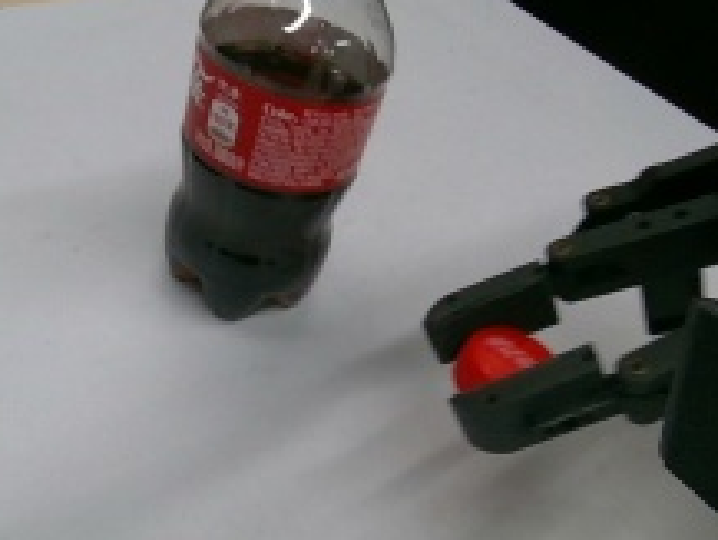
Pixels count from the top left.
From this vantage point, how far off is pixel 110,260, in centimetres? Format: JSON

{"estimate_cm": 26.6}

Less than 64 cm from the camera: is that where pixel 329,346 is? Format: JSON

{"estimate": true}

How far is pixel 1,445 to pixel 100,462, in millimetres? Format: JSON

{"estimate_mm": 30}

